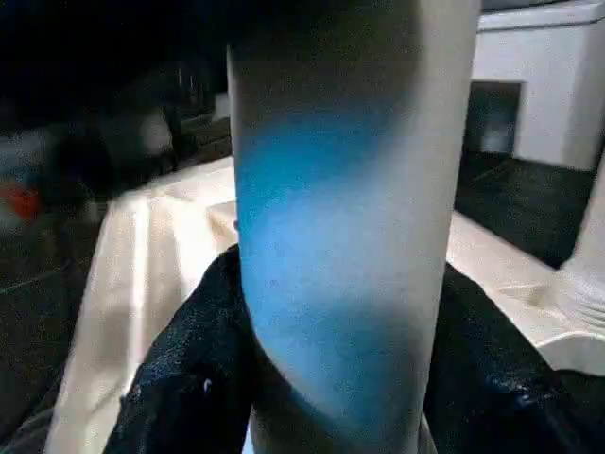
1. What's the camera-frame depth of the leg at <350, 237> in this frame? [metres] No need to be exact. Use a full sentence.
The distance from the camera to the leg at <350, 237> is 0.06 metres.
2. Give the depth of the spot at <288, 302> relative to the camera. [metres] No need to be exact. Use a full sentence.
Seen from the camera, the spot at <288, 302> lies at a depth of 0.07 metres.
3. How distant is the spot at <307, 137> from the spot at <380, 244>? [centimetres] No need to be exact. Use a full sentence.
Going straight from the spot at <380, 244> to the spot at <307, 137> covers 2 centimetres.
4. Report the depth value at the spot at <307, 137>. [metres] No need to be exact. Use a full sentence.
Measured from the camera, the spot at <307, 137> is 0.06 metres away.
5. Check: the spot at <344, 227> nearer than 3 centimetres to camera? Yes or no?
no
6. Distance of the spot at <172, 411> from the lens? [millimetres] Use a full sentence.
The distance from the camera to the spot at <172, 411> is 58 millimetres.
